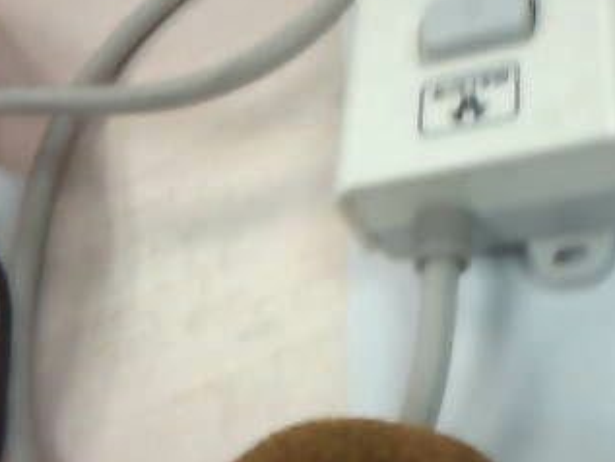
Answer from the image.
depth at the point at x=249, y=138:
230 millimeters
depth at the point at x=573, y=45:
147 millimeters
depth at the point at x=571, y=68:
145 millimeters
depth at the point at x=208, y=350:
199 millimeters
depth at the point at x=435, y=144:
150 millimeters
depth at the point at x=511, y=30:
155 millimeters
